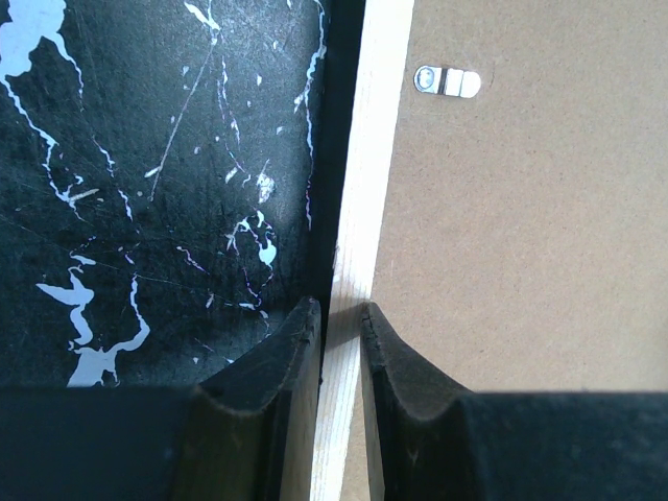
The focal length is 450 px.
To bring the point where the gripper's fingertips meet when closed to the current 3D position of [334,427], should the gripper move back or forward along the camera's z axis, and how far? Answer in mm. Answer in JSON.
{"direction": "forward", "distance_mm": 21}

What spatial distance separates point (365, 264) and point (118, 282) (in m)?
0.075

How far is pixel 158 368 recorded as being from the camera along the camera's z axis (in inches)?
5.75

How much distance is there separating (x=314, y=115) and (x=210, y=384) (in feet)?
0.286

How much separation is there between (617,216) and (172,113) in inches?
7.80

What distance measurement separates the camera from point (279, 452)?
0.179 feet

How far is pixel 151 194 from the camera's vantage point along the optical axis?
0.126 metres

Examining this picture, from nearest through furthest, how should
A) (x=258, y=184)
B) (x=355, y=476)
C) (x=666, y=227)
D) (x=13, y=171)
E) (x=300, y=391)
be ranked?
(x=300, y=391) < (x=13, y=171) < (x=258, y=184) < (x=355, y=476) < (x=666, y=227)

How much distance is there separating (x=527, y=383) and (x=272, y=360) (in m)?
0.182

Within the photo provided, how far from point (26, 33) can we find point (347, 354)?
0.126m

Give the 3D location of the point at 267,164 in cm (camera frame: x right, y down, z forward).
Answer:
(-2.0, -2.6, 13.6)

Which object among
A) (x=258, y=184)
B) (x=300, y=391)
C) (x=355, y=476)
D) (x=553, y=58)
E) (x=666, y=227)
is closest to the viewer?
(x=300, y=391)

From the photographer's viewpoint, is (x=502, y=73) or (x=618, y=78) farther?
(x=618, y=78)

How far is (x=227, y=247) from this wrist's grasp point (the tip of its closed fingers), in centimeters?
4.1

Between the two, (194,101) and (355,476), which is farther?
(355,476)

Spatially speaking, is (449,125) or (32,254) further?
(449,125)

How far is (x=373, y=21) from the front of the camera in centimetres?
12.2

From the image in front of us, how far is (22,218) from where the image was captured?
0.378 feet

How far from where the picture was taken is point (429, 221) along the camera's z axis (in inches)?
6.36

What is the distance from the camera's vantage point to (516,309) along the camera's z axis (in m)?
0.201

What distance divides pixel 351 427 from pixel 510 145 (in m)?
0.129

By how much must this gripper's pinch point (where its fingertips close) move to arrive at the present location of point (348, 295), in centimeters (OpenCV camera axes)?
(0.3, -0.4, 0.0)

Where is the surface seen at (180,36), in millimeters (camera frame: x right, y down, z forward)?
(-39, -54, 115)

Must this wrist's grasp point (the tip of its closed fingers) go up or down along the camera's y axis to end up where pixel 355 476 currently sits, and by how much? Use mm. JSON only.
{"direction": "down", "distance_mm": 83}

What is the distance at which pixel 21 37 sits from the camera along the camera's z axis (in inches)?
4.03

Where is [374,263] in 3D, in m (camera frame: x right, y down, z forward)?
(0.013, 0.004, 0.149)

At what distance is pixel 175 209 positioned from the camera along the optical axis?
13.0cm
